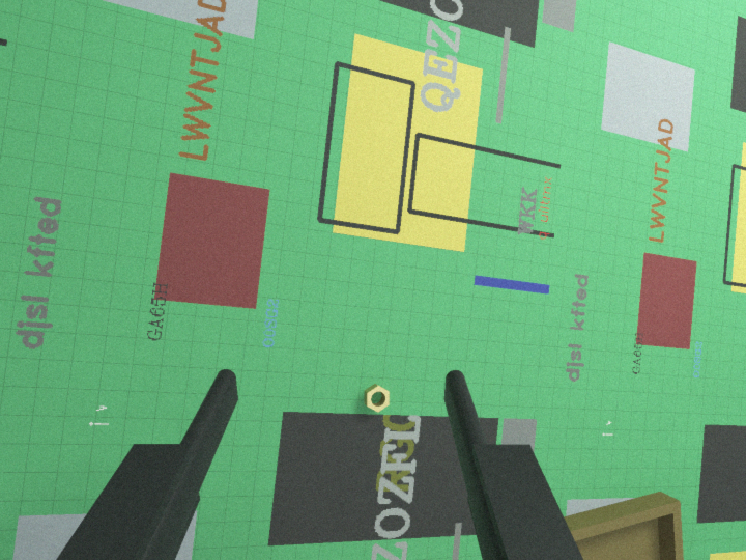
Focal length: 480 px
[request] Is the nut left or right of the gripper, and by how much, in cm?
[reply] 1.9 right
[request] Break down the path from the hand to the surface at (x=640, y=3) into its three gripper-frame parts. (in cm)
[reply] 20.3 right, 17.1 up, 21.3 forward
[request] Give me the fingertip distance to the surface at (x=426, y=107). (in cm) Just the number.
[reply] 17.8
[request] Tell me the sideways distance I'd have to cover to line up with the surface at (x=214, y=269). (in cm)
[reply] 6.9 left
